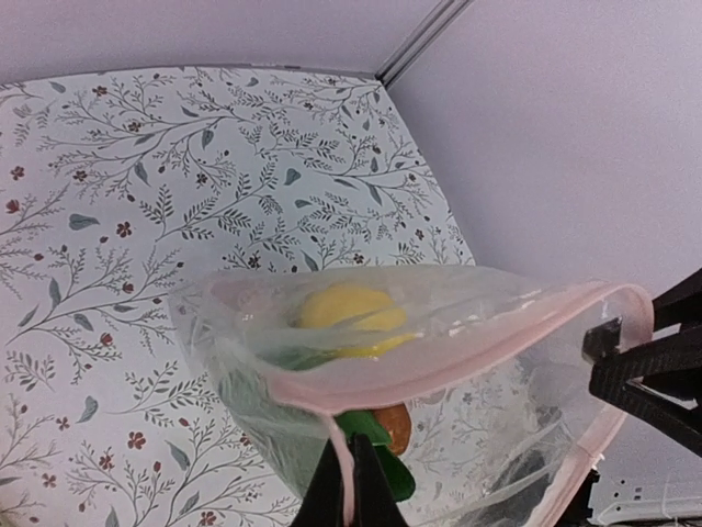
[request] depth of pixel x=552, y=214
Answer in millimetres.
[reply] Pixel x=552, y=214 appears at a camera distance of 533mm.
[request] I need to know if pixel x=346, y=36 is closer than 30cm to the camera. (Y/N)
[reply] N
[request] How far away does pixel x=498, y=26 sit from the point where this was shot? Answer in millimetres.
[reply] Along the camera's viewing axis, pixel x=498, y=26 is 509mm out.
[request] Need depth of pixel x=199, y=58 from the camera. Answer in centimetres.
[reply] In camera coordinates, pixel x=199, y=58 has a depth of 45.4cm.
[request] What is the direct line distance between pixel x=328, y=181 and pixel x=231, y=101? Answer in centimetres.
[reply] As the crow flies, pixel x=328, y=181 to pixel x=231, y=101 is 17.2cm.
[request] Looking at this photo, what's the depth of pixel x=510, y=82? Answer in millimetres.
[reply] Pixel x=510, y=82 has a depth from the camera of 527mm.
